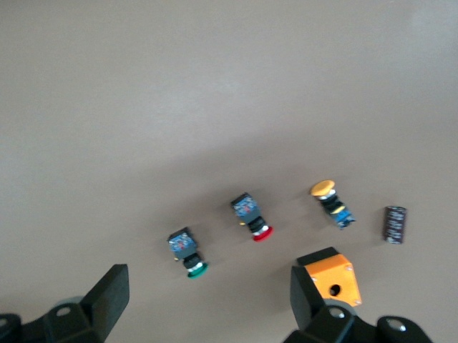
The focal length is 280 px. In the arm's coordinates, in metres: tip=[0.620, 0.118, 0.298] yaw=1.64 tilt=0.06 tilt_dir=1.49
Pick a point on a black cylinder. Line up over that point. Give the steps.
Black cylinder: pixel (394, 224)
Spot straight below the gripper: (212, 186)
Offset right in the picture ≈ 0.314 m
Offset up in the picture ≈ -0.071 m
Picture right, in the arm's axes = (cos(yaw), sin(yaw)) = (cos(1.64), sin(1.64)) = (-0.069, 0.998)
Picture up, in the arm's axes = (-sin(yaw), cos(yaw)) = (-0.998, -0.069)
Move = offset right × picture right + offset up × picture up = 0.314 × (-0.069, 0.998) + (-0.071) × (-0.998, -0.069) = (0.049, 0.318) m
Target = tip + move = (0.620, 0.118) + (0.049, 0.318) = (0.669, 0.436) m
Length of the move = √(0.049² + 0.318²) = 0.322 m
Lined up already (within 0.02 m)? 0.322 ≥ 0.02, so no
